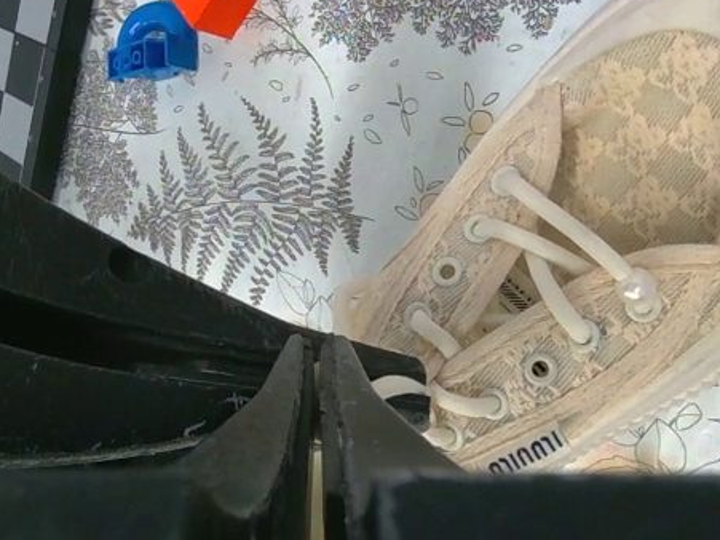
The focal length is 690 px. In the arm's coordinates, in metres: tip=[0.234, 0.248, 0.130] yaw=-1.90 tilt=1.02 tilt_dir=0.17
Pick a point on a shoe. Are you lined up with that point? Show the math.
Shoe: pixel (661, 203)
Where the gripper would land if it went straight down: (455, 325)
Offset right in the image ≈ 0.047 m
Offset up in the image ≈ 0.034 m
Image right, in the arm's axes = (cos(yaw), sin(yaw)) = (cos(-1.90), sin(-1.90)) = (-0.323, -0.946)
Image up, in the arm's axes = (-sin(yaw), cos(yaw)) = (0.946, -0.323)
Move = offset right × image right + offset up × image up = 0.047 × (-0.323, -0.946) + 0.034 × (0.946, -0.323) = (0.017, -0.055) m
New position = tip + move = (0.234, 0.248) + (0.017, -0.055) = (0.251, 0.193) m
Distance to move = √(0.017² + (-0.055)²) = 0.058 m
Lined up (within 0.02 m)? 0.058 ≥ 0.02, so no
